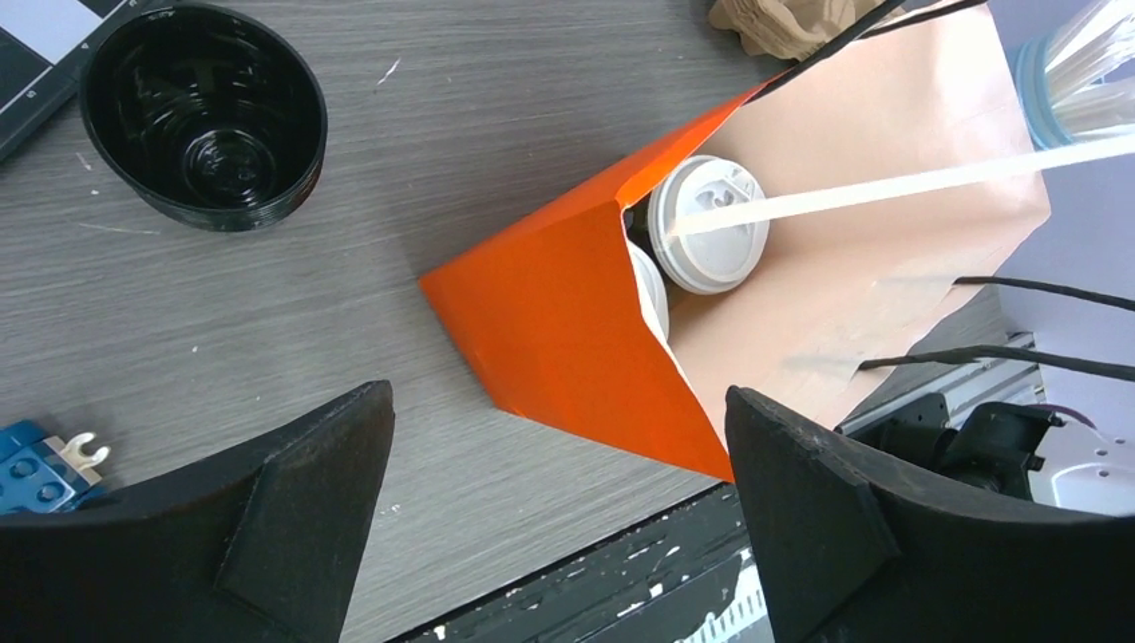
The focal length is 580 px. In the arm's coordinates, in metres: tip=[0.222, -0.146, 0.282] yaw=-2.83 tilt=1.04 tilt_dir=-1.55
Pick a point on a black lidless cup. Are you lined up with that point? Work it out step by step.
Black lidless cup: pixel (198, 90)
Where the gripper would land, going straight down: (387, 387)
Error right in the picture ≈ -0.109 m
Error up in the picture ≈ 0.148 m
Picture right, in the arm's axes = (cos(yaw), sin(yaw)) = (cos(-2.83), sin(-2.83)) = (-0.952, -0.307)
Picture up, in the arm's axes = (-sin(yaw), cos(yaw)) = (0.307, -0.952)
Move = error right × picture right + error up × picture up = -0.109 × (-0.952, -0.307) + 0.148 × (0.307, -0.952) = (0.149, -0.107) m
Target = tip + move = (0.222, -0.146) + (0.149, -0.107) = (0.371, -0.253) m
Length of the move = √(0.149² + (-0.107)²) = 0.183 m
Lined up (within 0.02 m)? 0.183 ≥ 0.02, so no
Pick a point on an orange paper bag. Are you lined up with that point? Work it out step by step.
Orange paper bag: pixel (900, 107)
Where the gripper would land, going straight down: (387, 387)
Error right in the picture ≈ 0.208 m
Error up in the picture ≈ 0.141 m
Picture right, in the arm's axes = (cos(yaw), sin(yaw)) = (cos(-2.83), sin(-2.83)) = (-0.952, -0.307)
Picture up, in the arm's axes = (-sin(yaw), cos(yaw)) = (0.307, -0.952)
Move = error right × picture right + error up × picture up = 0.208 × (-0.952, -0.307) + 0.141 × (0.307, -0.952) = (-0.155, -0.198) m
Target = tip + move = (0.222, -0.146) + (-0.155, -0.198) = (0.067, -0.344) m
Length of the move = √((-0.155)² + (-0.198)²) = 0.251 m
Lined up (within 0.02 m)? 0.251 ≥ 0.02, so no
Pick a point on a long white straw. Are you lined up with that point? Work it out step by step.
Long white straw: pixel (888, 188)
Where the gripper would land, going straight down: (387, 387)
Error right in the picture ≈ 0.226 m
Error up in the picture ≈ 0.109 m
Picture right, in the arm's axes = (cos(yaw), sin(yaw)) = (cos(-2.83), sin(-2.83)) = (-0.952, -0.307)
Picture up, in the arm's axes = (-sin(yaw), cos(yaw)) = (0.307, -0.952)
Move = error right × picture right + error up × picture up = 0.226 × (-0.952, -0.307) + 0.109 × (0.307, -0.952) = (-0.182, -0.173) m
Target = tip + move = (0.222, -0.146) + (-0.182, -0.173) = (0.040, -0.319) m
Length of the move = √((-0.182)² + (-0.173)²) = 0.251 m
Lined up (within 0.02 m)? 0.251 ≥ 0.02, so no
